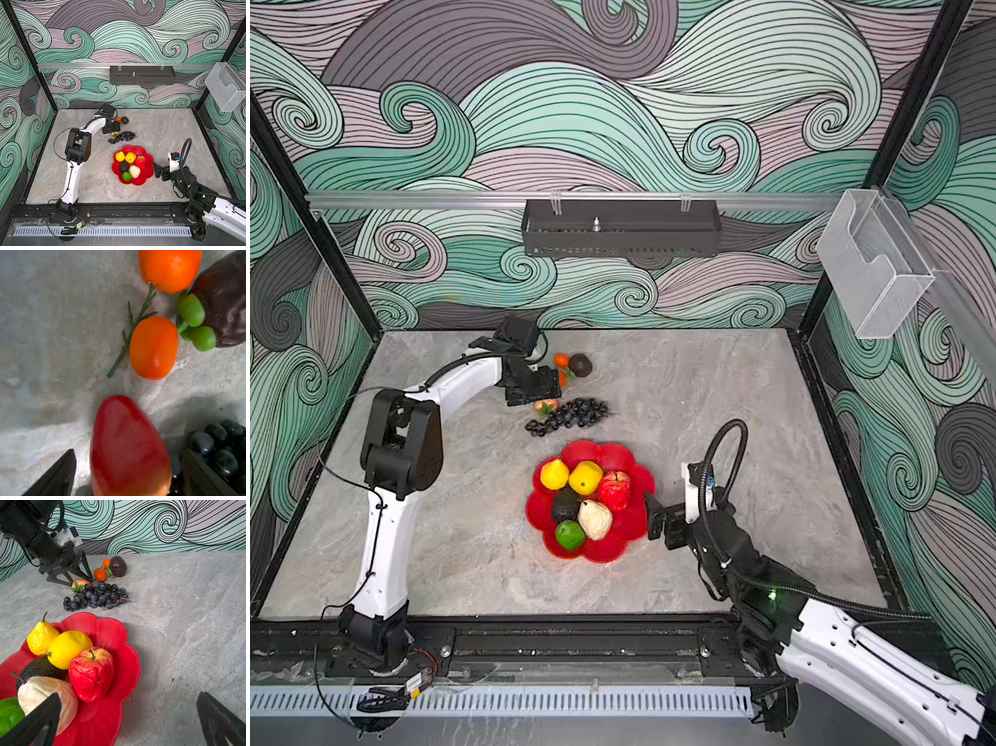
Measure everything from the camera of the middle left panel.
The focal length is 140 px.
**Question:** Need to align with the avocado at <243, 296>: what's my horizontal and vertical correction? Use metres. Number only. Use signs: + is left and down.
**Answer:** [-0.069, -0.091]

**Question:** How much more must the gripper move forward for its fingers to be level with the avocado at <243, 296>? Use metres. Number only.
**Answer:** 0.031

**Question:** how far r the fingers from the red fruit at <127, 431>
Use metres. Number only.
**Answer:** 0.016

